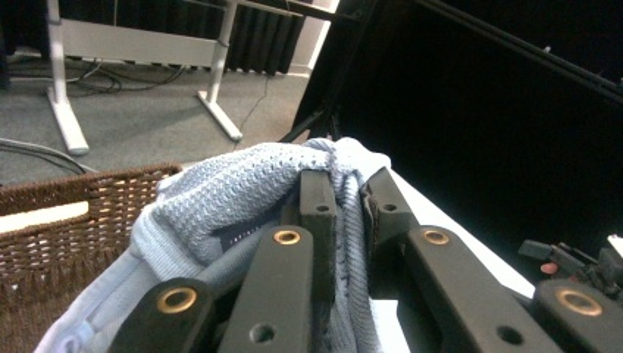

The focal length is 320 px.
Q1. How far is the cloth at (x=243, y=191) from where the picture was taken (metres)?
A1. The depth is 0.10 m.

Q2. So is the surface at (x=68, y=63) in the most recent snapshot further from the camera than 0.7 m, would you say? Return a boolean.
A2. true

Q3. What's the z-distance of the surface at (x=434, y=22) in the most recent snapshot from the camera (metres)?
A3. I'd estimate 1.36 m.

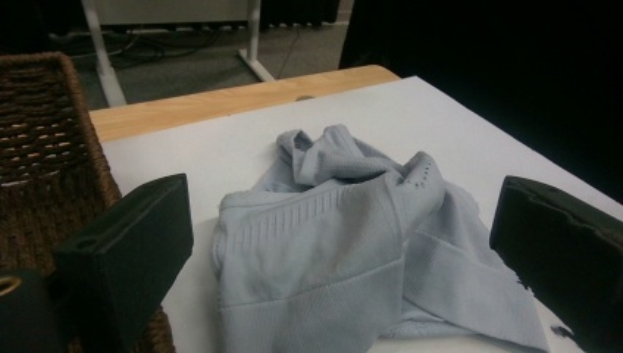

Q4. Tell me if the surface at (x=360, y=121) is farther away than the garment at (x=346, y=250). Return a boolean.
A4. true

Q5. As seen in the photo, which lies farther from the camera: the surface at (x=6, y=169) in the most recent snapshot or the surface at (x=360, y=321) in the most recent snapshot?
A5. It would be the surface at (x=6, y=169) in the most recent snapshot.

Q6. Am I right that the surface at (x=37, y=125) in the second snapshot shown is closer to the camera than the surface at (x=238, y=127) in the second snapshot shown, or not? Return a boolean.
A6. true

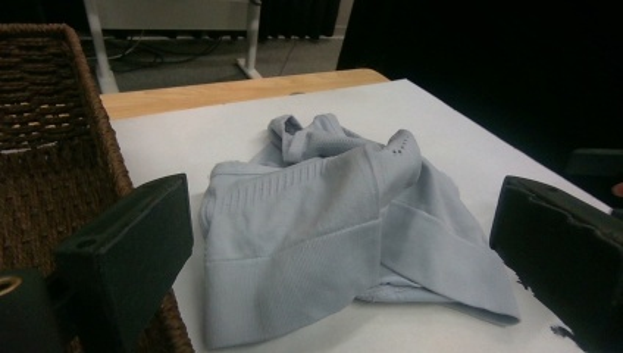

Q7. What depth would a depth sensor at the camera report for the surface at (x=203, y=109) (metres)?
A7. I'd say 0.43 m.

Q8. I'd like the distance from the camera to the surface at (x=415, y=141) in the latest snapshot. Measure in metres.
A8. I'd say 0.26 m.

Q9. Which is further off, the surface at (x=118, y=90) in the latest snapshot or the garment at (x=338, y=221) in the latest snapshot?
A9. The more distant is the surface at (x=118, y=90) in the latest snapshot.

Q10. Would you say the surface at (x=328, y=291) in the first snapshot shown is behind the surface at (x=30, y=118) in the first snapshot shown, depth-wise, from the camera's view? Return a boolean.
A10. false

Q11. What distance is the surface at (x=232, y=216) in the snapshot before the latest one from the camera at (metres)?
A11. The camera is 0.25 m from the surface at (x=232, y=216) in the snapshot before the latest one.

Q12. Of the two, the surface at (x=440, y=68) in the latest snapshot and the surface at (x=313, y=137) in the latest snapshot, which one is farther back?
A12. I think the surface at (x=440, y=68) in the latest snapshot.

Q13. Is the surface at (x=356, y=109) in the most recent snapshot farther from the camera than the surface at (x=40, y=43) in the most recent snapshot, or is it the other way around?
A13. That's the surface at (x=356, y=109) in the most recent snapshot.

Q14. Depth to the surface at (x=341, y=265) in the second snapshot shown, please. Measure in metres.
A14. Estimated at 0.21 m.

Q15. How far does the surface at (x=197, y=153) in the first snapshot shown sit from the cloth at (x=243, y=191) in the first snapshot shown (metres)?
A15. It's about 1.58 m.

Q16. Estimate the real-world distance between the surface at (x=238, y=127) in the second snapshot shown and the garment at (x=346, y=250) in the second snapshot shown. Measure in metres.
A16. It's about 0.26 m.

